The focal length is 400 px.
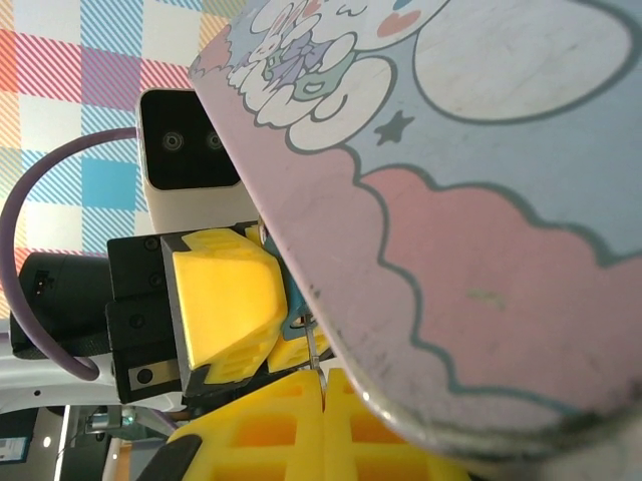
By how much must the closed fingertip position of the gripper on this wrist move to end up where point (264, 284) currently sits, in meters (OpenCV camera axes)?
(-0.015, -0.024, 0.011)

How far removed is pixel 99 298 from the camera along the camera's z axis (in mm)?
236

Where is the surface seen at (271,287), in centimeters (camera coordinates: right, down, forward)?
(-1.2, 1.2, 10.3)

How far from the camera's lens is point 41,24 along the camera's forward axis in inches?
23.30

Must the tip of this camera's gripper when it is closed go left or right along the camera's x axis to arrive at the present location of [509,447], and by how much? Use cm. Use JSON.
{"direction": "right", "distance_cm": 1.8}

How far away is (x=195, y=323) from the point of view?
0.112 m

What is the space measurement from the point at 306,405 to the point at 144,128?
0.134 metres

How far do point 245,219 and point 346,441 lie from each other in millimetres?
136

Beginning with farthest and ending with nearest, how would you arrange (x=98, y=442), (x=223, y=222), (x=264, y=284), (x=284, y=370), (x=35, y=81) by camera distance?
(x=98, y=442) → (x=35, y=81) → (x=223, y=222) → (x=284, y=370) → (x=264, y=284)

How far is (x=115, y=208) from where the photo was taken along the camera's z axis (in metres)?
0.709

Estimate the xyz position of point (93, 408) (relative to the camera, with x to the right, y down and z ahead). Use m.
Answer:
(-0.532, 0.399, 0.934)

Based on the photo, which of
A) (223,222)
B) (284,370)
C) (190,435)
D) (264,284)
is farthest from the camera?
(223,222)

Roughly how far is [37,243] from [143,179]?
2.204 ft

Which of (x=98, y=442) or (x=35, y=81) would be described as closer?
(x=35, y=81)

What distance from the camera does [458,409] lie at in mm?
41

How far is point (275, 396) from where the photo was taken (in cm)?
7.7

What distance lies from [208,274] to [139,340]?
0.237 ft

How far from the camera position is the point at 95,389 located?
1.441ft

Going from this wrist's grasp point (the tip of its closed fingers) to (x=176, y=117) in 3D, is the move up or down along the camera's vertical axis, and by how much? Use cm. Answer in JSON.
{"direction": "up", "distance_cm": 8.7}

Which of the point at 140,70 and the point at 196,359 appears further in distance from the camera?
the point at 140,70

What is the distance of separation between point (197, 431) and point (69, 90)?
2.404 ft

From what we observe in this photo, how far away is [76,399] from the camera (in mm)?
434

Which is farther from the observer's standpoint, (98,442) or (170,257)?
(98,442)

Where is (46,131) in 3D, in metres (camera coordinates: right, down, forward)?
(-0.442, -0.181, 0.640)

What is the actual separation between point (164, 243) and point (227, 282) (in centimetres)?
4.3

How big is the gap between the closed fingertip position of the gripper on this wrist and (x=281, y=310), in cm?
2.3

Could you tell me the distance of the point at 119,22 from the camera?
0.617 metres
